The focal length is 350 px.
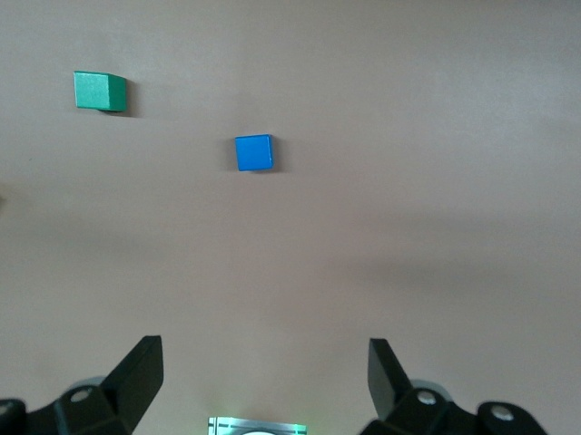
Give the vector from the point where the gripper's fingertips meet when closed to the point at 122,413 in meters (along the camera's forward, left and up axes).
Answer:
(-0.048, 0.046, -0.005)

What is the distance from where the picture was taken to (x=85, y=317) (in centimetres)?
63.3

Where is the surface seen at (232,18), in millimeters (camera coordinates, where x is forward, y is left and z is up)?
(507, 87, 292)

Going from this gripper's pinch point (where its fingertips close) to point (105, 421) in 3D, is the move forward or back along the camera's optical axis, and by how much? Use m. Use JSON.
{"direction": "back", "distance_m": 0.069}

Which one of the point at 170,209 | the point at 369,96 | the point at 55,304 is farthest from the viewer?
the point at 55,304

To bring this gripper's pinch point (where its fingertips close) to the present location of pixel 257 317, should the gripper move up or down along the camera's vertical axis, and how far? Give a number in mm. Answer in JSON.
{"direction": "down", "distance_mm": 117}

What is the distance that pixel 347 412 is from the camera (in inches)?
26.76

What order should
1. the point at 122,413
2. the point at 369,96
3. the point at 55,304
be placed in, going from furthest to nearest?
the point at 55,304 → the point at 369,96 → the point at 122,413

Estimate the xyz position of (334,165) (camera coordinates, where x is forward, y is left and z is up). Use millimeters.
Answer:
(559, -66, 85)

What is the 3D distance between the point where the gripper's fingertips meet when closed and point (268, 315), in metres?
0.479

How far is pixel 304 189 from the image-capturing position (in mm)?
570

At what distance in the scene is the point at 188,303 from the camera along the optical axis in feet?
2.044

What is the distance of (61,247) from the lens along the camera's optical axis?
599 mm

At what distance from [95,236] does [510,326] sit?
2.449ft

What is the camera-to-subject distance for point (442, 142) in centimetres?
54.8

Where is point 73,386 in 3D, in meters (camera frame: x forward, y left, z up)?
(0.670, 0.423, -0.324)

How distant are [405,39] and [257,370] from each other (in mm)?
613

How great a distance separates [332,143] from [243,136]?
13.9cm

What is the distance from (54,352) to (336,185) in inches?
23.86

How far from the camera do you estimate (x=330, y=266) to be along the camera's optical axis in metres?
0.602

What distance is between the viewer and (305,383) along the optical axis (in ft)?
2.177

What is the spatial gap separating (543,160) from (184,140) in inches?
22.40

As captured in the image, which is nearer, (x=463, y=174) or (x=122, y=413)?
(x=122, y=413)

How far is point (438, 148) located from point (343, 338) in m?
0.367

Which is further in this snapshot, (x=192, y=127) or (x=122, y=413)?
(x=192, y=127)

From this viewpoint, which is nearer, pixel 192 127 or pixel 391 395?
pixel 391 395

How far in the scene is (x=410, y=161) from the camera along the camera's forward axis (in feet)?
1.825
